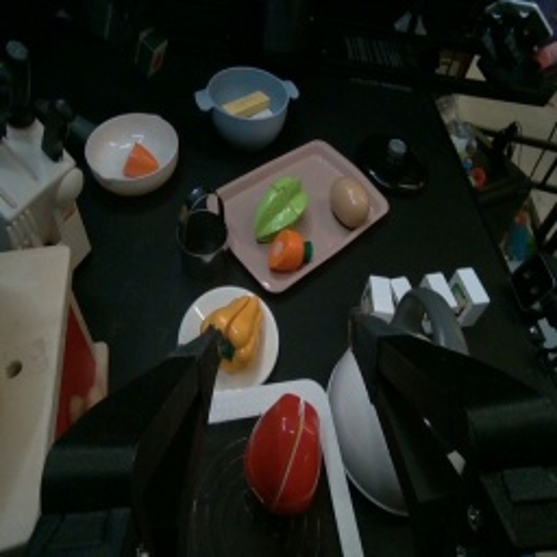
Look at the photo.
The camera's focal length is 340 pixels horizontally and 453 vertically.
How far is the surface at (149, 303) from me, looking through this camera (cm)?

38.1 centimeters

Please determine how far apart the surface at (318, 188) and the surface at (268, 536) are. (Unit: cm)

36.8 centimeters

Is the surface at (157, 312) more than 20 centimeters from where the picture was taken?

Yes

At what distance from the camera does the surface at (318, 188) appear (cm)?

51.7 centimeters

